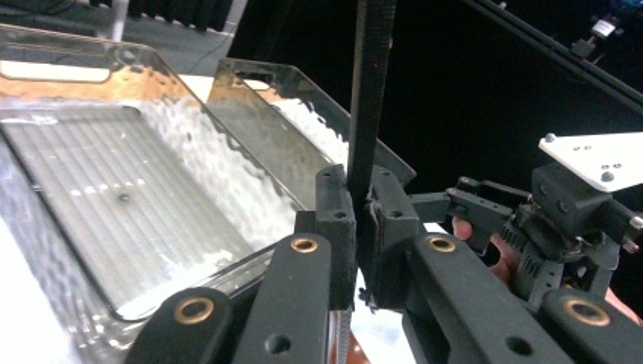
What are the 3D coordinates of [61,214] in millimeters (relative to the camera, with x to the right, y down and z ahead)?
(-193, 24, 242)

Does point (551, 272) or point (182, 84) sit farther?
point (182, 84)

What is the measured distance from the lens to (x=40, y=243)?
0.611 feet

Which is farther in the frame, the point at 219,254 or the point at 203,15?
the point at 203,15

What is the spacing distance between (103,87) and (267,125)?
0.171 m

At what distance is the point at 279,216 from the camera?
0.287 m

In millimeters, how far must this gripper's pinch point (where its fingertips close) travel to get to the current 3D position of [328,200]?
28

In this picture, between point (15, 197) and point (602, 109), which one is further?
point (602, 109)

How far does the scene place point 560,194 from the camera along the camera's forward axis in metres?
0.206

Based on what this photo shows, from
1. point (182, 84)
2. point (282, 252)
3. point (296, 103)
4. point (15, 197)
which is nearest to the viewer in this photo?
point (282, 252)

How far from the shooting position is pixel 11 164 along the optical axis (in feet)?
0.595

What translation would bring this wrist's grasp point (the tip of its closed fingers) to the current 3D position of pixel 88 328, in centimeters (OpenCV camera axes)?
(-13.0, 6.8, 5.5)

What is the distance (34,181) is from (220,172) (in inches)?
6.20

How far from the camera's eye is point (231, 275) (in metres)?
0.199

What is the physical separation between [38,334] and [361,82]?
230 millimetres

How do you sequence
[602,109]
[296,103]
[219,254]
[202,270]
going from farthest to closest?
[602,109], [296,103], [219,254], [202,270]

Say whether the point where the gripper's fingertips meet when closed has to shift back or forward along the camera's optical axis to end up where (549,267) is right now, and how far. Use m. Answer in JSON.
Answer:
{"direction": "forward", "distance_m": 0.088}

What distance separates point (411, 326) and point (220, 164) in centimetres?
27.1

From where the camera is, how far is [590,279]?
0.201 m

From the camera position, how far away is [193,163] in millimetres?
337

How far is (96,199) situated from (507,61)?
3.506 ft

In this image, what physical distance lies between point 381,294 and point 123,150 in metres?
0.319

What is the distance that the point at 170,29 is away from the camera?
2.098 metres

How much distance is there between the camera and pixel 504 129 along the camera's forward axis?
0.985m

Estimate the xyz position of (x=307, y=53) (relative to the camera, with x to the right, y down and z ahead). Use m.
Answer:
(-0.060, -0.532, 1.356)

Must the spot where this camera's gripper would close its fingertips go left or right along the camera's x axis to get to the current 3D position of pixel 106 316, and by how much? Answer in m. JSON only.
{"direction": "left", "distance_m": 0.106}

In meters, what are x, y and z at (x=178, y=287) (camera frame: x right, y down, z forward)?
(-0.108, 0.079, 0.247)
